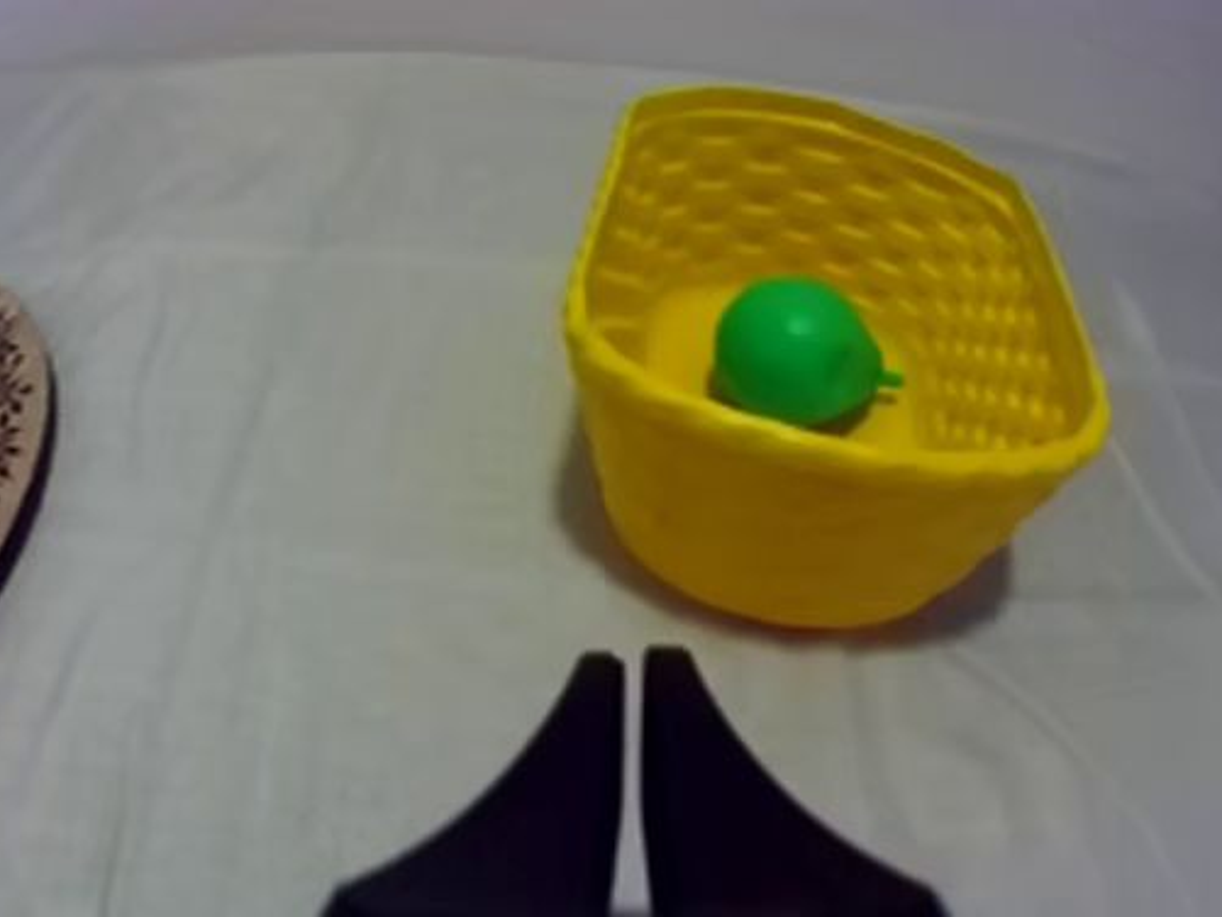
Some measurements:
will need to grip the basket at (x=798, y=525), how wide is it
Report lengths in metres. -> 0.166 m wide.
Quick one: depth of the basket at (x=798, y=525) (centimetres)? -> Somewhere near 27.4 cm.
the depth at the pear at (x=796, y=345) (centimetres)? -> The camera is 35.3 cm from the pear at (x=796, y=345).
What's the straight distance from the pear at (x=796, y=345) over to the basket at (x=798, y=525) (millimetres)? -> I'd say 101 mm.
